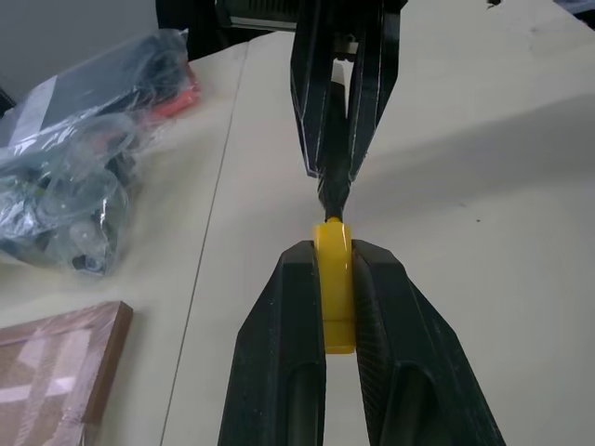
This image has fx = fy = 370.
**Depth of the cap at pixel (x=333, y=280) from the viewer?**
Its depth is about 8.9 centimetres.

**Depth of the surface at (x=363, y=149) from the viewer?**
Its depth is about 11.7 centimetres.

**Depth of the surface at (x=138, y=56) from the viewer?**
Its depth is about 49.5 centimetres.

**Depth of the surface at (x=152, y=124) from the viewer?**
Its depth is about 47.0 centimetres.

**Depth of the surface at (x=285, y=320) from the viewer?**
Its depth is about 6.5 centimetres.

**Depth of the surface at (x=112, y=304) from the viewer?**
Its depth is about 28.0 centimetres.

